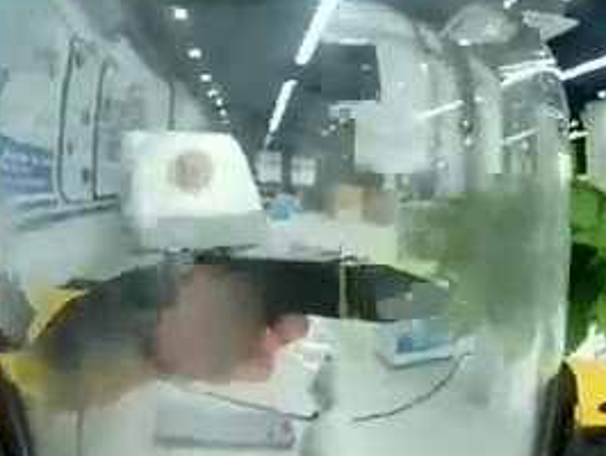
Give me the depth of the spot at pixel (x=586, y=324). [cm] The camera is 45.6 centimetres from the spot at pixel (x=586, y=324).
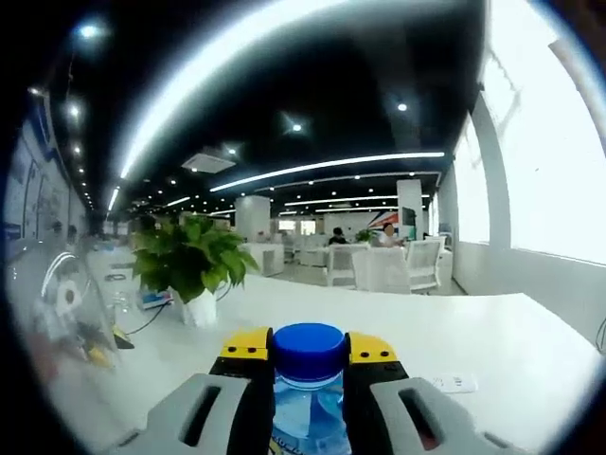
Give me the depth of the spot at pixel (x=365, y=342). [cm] The camera is 8.9 centimetres from the spot at pixel (x=365, y=342).
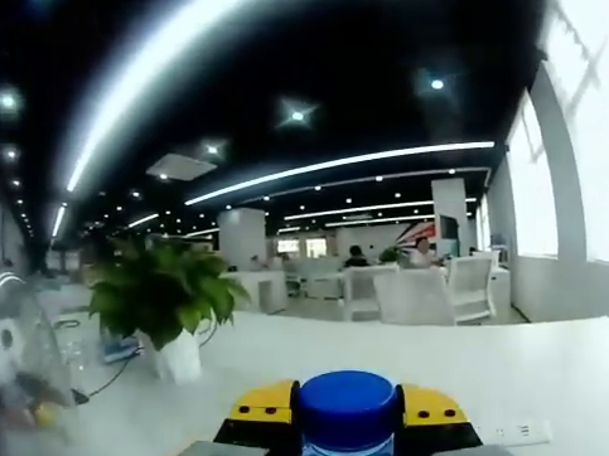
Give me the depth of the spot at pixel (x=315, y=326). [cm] The camera is 96.5 centimetres from the spot at pixel (x=315, y=326).
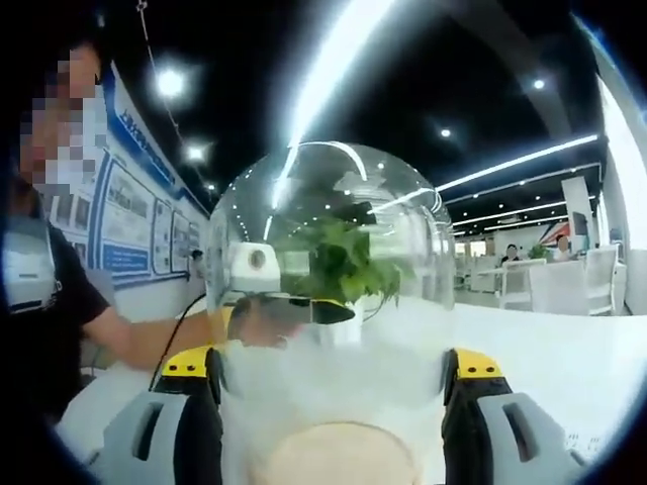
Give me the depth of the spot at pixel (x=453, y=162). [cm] The camera is 307.7 centimetres from the spot at pixel (x=453, y=162).
